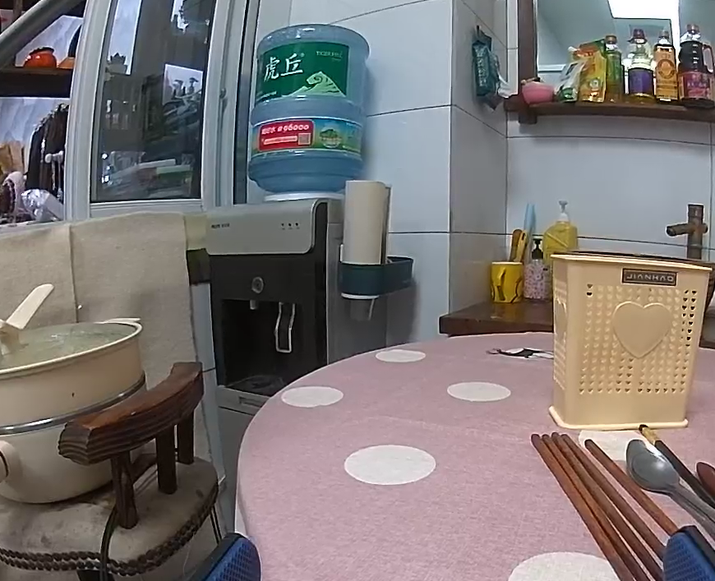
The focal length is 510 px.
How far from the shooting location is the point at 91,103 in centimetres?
89.5

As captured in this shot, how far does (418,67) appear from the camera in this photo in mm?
1117

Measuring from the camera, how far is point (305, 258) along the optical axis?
978mm

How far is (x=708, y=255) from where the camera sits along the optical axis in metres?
1.119

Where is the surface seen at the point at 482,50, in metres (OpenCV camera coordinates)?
(0.276, -0.616, 1.144)

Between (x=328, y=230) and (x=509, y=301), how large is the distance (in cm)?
54.6

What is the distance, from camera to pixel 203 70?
46.56 inches

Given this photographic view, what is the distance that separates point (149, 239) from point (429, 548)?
3.152 ft

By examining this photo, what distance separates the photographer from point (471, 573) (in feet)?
0.738

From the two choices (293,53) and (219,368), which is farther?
(219,368)

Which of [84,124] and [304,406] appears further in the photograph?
[84,124]

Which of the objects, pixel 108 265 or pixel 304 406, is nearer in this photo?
pixel 304 406

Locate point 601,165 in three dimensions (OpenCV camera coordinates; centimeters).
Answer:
(65.4, -37.6, 126.8)

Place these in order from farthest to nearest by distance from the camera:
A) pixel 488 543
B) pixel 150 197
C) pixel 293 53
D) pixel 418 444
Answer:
pixel 150 197 > pixel 293 53 > pixel 418 444 > pixel 488 543

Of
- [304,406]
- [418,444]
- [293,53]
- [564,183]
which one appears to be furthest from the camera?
[564,183]

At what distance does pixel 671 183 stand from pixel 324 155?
907 mm

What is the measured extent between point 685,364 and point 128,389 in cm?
61.4

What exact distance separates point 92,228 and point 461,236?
811 mm

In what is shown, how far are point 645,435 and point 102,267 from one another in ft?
3.158

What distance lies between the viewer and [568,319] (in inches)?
15.82

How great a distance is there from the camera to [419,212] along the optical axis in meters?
1.150

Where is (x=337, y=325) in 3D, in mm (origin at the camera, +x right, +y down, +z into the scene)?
(-41, 69, 1033)

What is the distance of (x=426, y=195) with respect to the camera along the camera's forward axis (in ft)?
3.729
